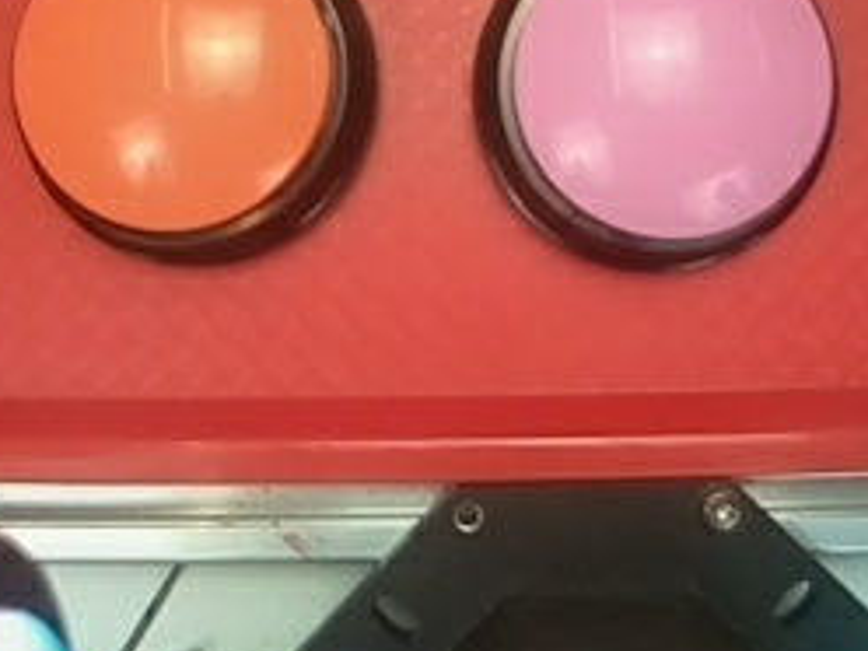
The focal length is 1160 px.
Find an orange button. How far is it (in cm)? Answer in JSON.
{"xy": [187, 85], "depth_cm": 26.0}
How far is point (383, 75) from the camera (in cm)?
28.8
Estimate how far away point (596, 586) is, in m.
0.272
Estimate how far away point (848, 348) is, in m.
0.287
